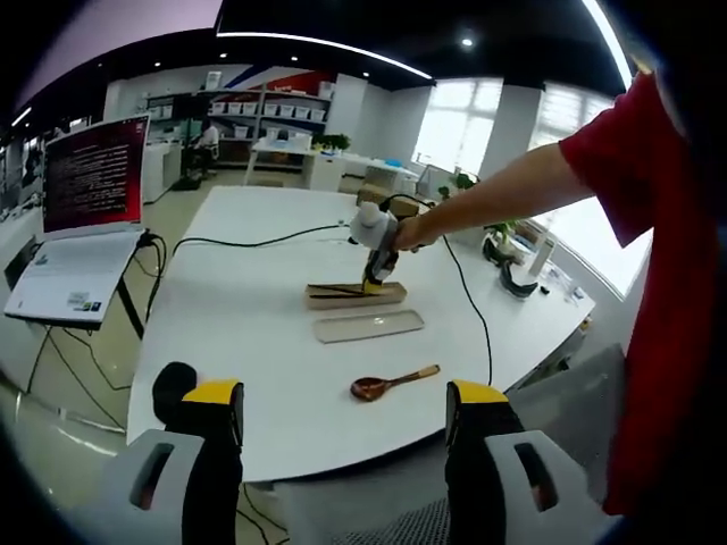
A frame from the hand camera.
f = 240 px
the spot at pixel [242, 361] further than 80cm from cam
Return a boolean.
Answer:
false
